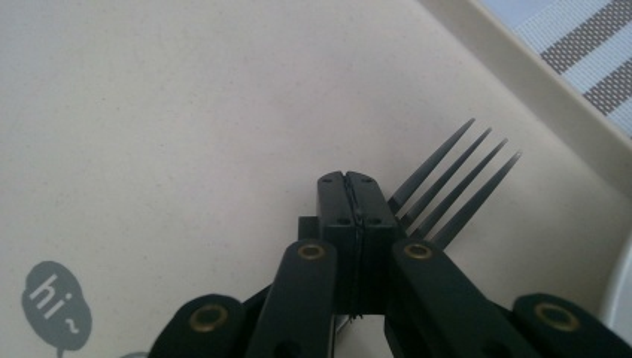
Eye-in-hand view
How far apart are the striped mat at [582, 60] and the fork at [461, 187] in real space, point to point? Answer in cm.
7.7
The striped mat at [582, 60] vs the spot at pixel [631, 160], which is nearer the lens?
spot at pixel [631, 160]
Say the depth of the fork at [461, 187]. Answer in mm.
116
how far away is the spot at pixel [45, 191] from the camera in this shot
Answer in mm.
120
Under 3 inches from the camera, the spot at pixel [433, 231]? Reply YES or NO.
NO
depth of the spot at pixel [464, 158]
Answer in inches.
4.7
